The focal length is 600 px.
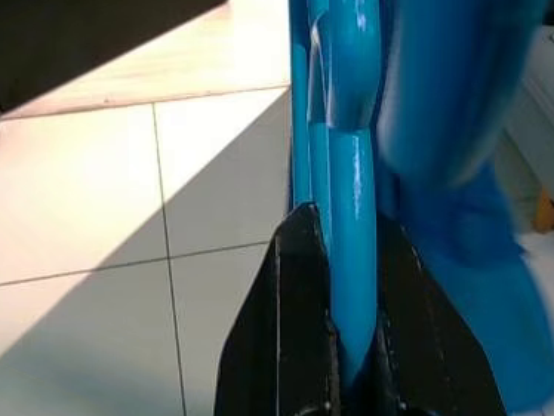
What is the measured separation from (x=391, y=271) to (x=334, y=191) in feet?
0.05

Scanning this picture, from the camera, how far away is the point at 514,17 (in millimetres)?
76

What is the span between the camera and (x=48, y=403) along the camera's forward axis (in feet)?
3.06

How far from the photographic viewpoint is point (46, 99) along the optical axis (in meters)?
1.34

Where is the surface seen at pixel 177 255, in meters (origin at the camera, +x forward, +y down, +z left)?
(1.107, 0.083, 0.182)

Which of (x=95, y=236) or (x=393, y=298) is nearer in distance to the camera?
(x=393, y=298)

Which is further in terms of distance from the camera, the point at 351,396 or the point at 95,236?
the point at 95,236

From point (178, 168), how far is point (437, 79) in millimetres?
1178

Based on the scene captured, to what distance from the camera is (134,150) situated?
126.1cm

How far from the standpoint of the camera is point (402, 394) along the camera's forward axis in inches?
2.64

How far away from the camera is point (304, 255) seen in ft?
0.28

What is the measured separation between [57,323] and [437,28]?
3.387ft

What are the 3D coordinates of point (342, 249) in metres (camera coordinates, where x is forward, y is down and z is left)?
(0.070, 0.005, -0.008)

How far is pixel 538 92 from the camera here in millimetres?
970

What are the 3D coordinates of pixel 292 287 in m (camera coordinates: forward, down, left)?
(0.079, 0.010, -0.002)

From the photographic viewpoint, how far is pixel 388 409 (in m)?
0.07

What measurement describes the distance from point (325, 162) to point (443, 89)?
21 millimetres

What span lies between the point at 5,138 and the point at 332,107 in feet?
4.38

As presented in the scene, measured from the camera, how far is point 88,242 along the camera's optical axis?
43.86 inches

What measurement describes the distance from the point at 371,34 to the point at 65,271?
108.7 cm
